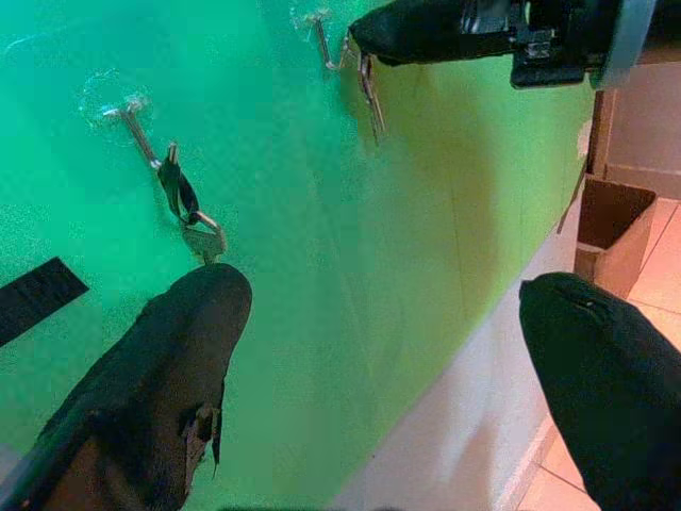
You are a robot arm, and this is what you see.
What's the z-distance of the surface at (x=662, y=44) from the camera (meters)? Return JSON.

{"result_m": 0.163}

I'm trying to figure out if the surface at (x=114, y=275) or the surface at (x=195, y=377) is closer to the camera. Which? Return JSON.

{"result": "surface at (x=195, y=377)"}

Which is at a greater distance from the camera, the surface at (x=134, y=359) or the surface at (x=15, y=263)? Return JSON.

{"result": "surface at (x=15, y=263)"}

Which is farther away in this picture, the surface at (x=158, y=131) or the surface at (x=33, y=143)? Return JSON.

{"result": "surface at (x=158, y=131)"}

